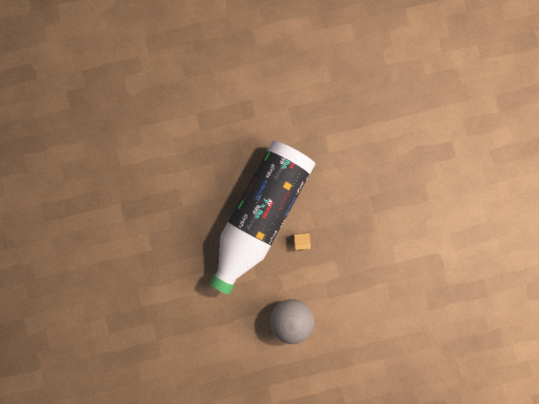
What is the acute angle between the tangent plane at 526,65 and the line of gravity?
90 deg.
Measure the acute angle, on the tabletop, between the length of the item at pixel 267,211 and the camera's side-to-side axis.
61 deg.
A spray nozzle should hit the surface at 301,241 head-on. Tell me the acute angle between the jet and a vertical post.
1 deg.
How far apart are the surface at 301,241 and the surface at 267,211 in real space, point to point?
0.072 metres.
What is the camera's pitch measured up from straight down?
2 deg.
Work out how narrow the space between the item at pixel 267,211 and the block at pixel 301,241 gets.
0.022 metres.
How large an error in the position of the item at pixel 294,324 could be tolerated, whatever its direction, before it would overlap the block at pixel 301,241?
0.064 metres.
